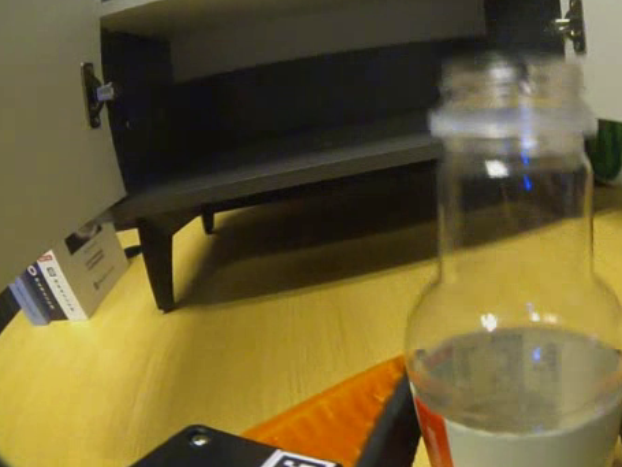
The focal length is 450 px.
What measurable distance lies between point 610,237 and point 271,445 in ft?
1.332

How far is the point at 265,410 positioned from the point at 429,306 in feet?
0.766

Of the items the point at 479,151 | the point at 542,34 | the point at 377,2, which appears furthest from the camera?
the point at 377,2

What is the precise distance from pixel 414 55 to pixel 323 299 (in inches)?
16.13

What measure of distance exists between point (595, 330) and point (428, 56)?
58.9 cm

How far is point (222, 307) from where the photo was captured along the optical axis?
454 millimetres

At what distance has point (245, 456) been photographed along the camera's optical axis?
0.092m

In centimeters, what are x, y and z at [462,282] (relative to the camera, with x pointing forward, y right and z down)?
(10.1, 3.6, 1.4)

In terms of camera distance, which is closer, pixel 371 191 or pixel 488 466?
pixel 488 466

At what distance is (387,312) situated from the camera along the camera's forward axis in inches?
14.80

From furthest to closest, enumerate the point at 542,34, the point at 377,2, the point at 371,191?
1. the point at 371,191
2. the point at 377,2
3. the point at 542,34

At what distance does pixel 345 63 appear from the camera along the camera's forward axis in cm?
57.7

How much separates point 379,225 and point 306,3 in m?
0.327

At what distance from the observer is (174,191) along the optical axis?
407mm

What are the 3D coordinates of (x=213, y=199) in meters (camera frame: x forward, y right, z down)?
(0.396, -0.091, -0.031)

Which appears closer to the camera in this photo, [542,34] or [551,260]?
[551,260]

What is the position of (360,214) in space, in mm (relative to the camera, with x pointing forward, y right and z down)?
(614, 70, -31)

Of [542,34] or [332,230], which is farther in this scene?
[332,230]

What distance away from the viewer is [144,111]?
0.461 m

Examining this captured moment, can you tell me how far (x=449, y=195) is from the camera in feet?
0.323

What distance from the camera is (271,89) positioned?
0.591 meters

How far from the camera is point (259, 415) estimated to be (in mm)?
291

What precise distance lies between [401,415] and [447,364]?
0.107 ft
